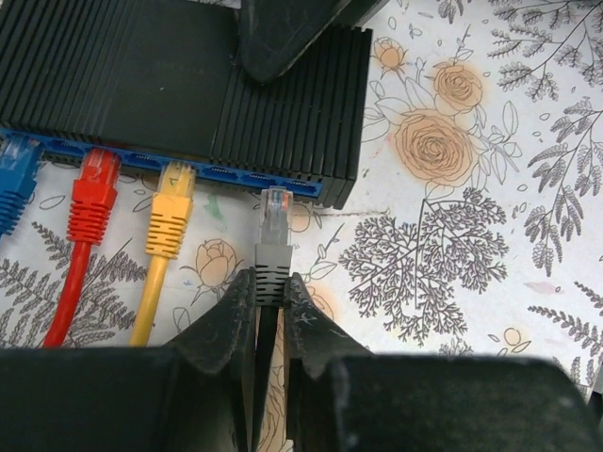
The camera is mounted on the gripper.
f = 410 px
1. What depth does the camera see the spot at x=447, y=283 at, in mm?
175 mm.
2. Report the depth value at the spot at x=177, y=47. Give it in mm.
148 mm.
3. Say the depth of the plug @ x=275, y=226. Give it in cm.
14.3 cm.
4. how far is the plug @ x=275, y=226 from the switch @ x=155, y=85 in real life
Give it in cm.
6.7 cm.
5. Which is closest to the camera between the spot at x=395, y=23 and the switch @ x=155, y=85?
The switch @ x=155, y=85.
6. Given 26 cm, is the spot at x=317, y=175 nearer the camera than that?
Yes.
